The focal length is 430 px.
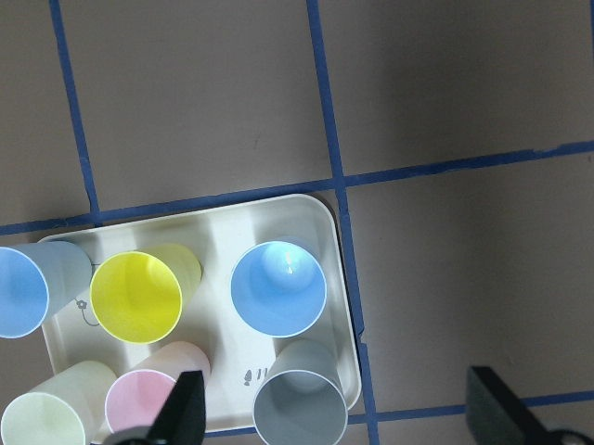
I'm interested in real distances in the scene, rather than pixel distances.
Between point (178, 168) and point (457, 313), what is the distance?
0.300 metres

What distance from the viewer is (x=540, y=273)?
400 mm

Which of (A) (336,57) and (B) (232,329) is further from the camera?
(B) (232,329)

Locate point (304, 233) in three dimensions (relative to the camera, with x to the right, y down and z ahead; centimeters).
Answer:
(0.5, 0.8, 40.8)

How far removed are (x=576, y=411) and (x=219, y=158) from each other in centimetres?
42.4

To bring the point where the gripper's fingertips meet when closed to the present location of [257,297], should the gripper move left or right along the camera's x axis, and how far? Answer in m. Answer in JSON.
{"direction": "left", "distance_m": 0.049}

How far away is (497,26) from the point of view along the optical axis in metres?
0.372

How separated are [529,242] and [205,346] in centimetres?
32.5

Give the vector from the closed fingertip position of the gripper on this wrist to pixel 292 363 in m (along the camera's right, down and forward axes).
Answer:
(-0.018, 0.059, 0.198)

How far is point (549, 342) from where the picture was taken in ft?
1.341

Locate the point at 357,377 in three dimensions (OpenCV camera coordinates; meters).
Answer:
(0.056, 0.148, 0.413)

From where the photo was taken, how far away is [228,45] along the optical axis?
1.282 feet

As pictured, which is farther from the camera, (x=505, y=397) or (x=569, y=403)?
(x=569, y=403)

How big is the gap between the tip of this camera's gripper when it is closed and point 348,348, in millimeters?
270

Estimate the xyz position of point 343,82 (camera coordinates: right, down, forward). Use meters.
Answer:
(0.040, -0.128, 0.388)

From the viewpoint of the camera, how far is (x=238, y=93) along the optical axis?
0.396 meters

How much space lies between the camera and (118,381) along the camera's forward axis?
13.62 inches

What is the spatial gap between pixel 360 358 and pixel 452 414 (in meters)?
0.108

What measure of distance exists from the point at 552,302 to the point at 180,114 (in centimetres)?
39.1

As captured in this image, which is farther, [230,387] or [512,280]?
[230,387]

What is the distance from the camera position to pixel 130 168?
41.3cm

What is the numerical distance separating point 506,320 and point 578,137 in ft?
0.585

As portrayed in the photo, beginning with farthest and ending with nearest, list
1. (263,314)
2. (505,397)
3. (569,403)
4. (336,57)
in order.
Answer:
(569,403) → (336,57) → (263,314) → (505,397)

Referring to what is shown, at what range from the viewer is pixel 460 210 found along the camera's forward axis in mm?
398

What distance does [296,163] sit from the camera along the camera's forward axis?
40.2cm

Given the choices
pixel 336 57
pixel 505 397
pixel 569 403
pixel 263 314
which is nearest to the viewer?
pixel 505 397

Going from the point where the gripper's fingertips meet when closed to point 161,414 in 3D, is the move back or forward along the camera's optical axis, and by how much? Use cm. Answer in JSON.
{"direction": "back", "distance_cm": 4.3}
